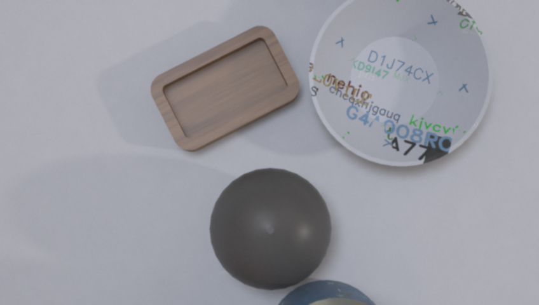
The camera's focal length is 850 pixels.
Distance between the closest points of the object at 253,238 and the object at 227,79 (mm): 31
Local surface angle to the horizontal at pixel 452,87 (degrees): 45
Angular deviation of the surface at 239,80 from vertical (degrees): 90
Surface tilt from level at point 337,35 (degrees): 46
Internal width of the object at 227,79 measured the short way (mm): 37
